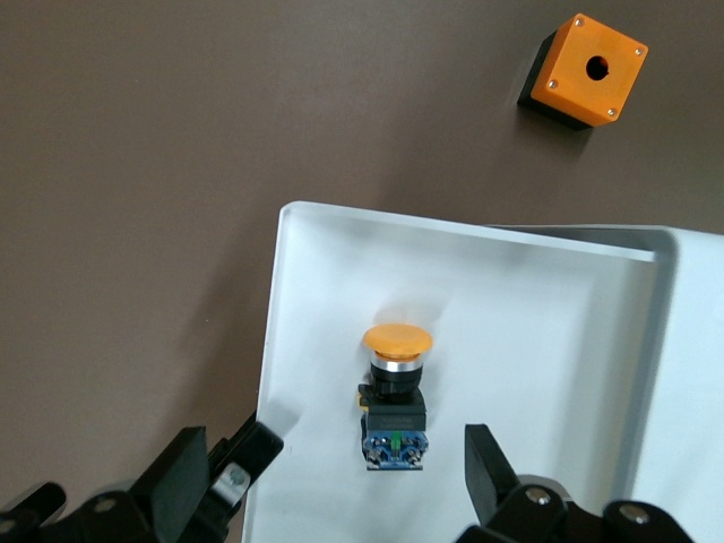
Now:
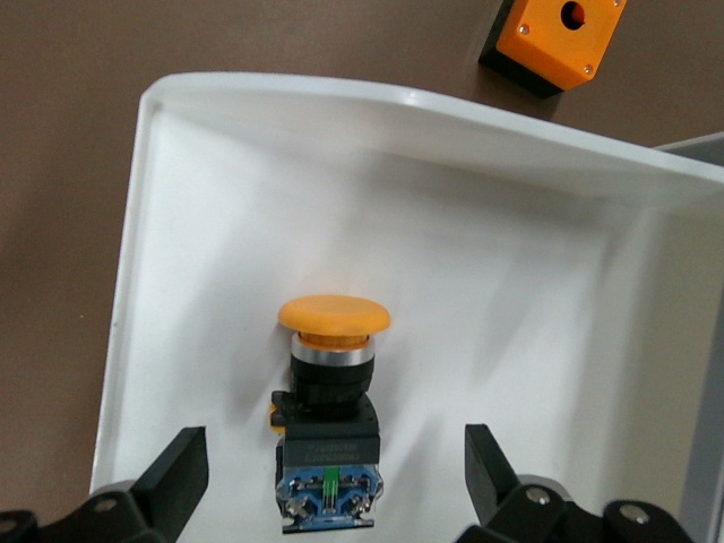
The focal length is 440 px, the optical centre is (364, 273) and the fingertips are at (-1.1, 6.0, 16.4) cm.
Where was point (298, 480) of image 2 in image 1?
[375, 438]
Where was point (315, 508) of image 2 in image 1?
[386, 456]
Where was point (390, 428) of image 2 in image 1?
[434, 409]
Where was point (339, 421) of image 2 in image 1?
[401, 404]
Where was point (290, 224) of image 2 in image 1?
[370, 279]
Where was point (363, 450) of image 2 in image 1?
[416, 422]
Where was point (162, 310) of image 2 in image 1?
[291, 334]
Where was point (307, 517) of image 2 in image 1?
[381, 461]
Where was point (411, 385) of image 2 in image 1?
[449, 381]
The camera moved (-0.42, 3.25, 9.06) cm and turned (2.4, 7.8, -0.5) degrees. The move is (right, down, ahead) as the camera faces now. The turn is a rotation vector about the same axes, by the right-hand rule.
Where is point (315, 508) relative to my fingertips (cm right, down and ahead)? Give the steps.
Match in image 1: (386, 456)
Lens distortion: small
Without the rotation = (386, 456) rotated by (-2.4, -7.8, 0.5) degrees = (324, 479)
Parallax in y = 479 - 508 = -29 px
Pixels from centre = 479 - 273 = 206 px
Depth = (focal length * move down - pixels from centre * move ahead) / parallax = (440 * 3.25 - 206 * 9.06) / (-29) = (1430 - 1866.36) / (-29) = -436.36 / (-29) = 15.0 cm
Right of the camera = (x - centre x) * depth / focal length = (315 - 364) * 15.0 / 440 = -1.7 cm
Down from the camera = (y - centre y) * depth / focal length = (508 - 273) * 15.0 / 440 = 8.0 cm
From the fingertips = (right, down, depth) - fingertips = (-1.7, 8.0, 15.0) - (-1.1, 6.0, 16.4) = (-0.6, 2.0, -1.4) cm
Between the fingers? no
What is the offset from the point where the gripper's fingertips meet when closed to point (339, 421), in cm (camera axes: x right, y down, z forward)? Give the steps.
Match in image 1: (401, 404)
Lens distortion: small
Without the rotation = (401, 404) rotated by (-2.4, -7.8, 0.5) degrees = (340, 424)
Parallax in y = 424 - 421 = 3 px, too small to triangulate
Depth ≈ 14.6 cm
Right of the camera = (x - centre x) * depth / focal length = (339 - 364) * 14.6 / 440 = -0.8 cm
Down from the camera = (y - centre y) * depth / focal length = (421 - 273) * 14.6 / 440 = 4.9 cm
From the fingertips = (right, down, depth) - fingertips = (-0.8, 4.9, 14.6) - (-1.1, 6.0, 16.4) = (0.3, -1.1, -1.8) cm
Between the fingers? maybe
